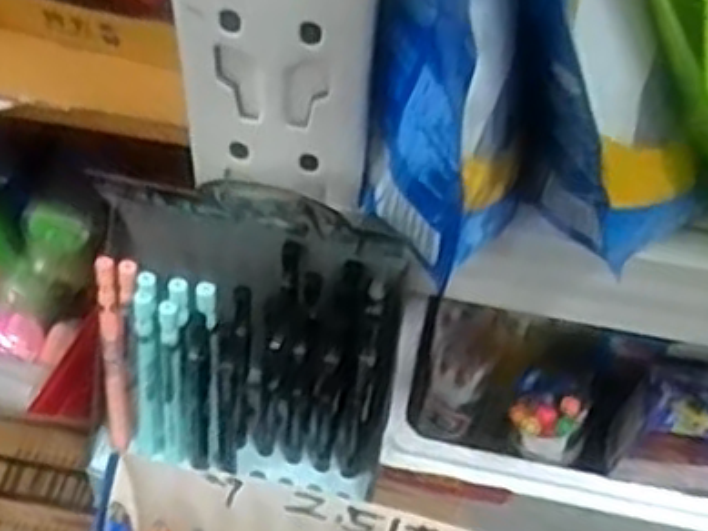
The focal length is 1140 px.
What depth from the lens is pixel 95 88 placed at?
59.9 cm

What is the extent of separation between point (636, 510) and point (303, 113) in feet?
1.263

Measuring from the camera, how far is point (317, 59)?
42.6cm

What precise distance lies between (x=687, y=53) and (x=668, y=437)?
1.029 ft

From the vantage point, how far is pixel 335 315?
518 millimetres

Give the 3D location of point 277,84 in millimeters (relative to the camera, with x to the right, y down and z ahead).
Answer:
(-30, -69, 442)

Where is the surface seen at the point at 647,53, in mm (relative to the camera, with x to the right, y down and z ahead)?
(93, -68, 384)

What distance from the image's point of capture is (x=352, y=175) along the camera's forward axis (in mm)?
483

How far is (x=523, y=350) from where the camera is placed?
69.2 centimetres

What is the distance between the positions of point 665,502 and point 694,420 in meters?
0.101

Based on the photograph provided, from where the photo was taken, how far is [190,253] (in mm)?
523

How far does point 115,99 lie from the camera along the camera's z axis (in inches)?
23.57

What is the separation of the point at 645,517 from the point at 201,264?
34.8 centimetres

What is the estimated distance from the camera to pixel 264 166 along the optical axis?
480 mm

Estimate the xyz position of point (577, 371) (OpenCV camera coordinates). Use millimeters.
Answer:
(134, 65, 703)

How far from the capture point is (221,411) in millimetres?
533
